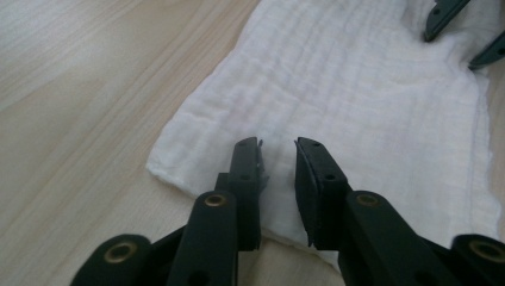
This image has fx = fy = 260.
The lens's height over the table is 11.4 centimetres.
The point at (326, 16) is 0.0 centimetres above the table.
